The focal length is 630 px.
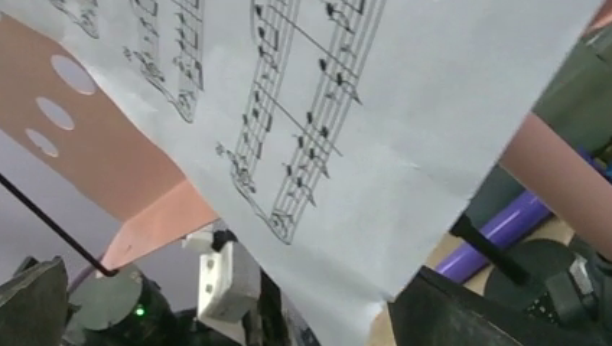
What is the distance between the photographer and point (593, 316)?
0.795ft

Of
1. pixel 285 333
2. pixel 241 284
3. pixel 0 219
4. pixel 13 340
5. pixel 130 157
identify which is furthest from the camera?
pixel 0 219

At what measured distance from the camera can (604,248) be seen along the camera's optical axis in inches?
8.78

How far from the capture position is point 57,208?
0.876 metres

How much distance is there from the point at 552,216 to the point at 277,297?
373 millimetres

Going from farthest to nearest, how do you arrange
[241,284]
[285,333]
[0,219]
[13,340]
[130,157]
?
1. [0,219]
2. [285,333]
3. [241,284]
4. [130,157]
5. [13,340]

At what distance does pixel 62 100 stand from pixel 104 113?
0.020 m

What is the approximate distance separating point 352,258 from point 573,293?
160 millimetres

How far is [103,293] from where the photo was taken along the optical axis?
18.19 inches

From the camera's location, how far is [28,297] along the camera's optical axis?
111 mm

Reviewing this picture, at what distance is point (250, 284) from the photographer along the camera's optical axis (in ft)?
1.419

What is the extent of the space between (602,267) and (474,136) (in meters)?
0.162

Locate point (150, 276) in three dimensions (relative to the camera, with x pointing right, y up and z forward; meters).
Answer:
(-0.236, -0.155, 0.944)

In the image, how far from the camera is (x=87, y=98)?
24.4 cm

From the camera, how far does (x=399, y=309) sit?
0.141 meters

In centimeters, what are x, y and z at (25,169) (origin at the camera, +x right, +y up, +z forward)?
(-39.2, 0.4, 83.9)

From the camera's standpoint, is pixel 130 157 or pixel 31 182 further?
pixel 31 182

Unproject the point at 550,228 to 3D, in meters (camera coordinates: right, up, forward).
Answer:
(0.262, -0.058, 0.719)

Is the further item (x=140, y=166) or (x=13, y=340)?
(x=140, y=166)

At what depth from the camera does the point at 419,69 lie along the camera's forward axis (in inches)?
3.57

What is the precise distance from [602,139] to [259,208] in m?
0.667

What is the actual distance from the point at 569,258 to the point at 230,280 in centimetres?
38.7
